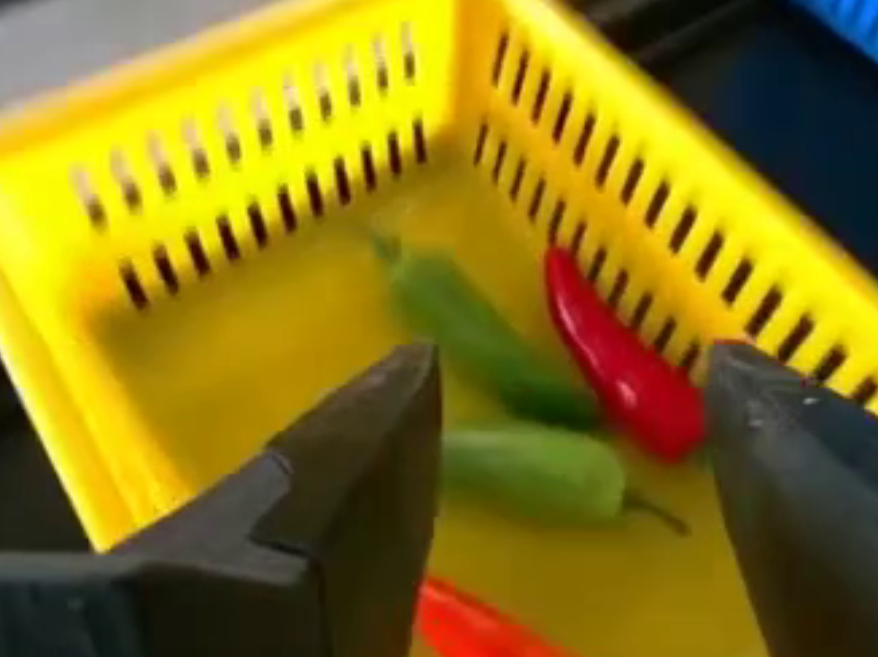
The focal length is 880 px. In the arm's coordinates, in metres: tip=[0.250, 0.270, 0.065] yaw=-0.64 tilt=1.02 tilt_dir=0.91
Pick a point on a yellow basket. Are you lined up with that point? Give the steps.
Yellow basket: pixel (176, 170)
Where the gripper would land if lowered vertically: (549, 564)
Offset right in the picture ≈ -0.072 m
Offset up in the picture ≈ 0.062 m
Picture right, in the arm's axes = (cos(yaw), sin(yaw)) = (cos(-0.64), sin(-0.64)) = (0.802, -0.597)
Picture up, in the arm's axes = (-sin(yaw), cos(yaw)) = (0.597, 0.802)
Move = offset right · picture right + offset up · picture up = -0.072 · (0.802, -0.597) + 0.062 · (0.597, 0.802) = (-0.021, 0.093) m
Target = tip + move = (0.250, 0.270) + (-0.021, 0.093) = (0.229, 0.363) m
Length of the move = √((-0.021)² + 0.093²) = 0.095 m
Lined up (within 0.02 m)? 0.095 ≥ 0.02, so no
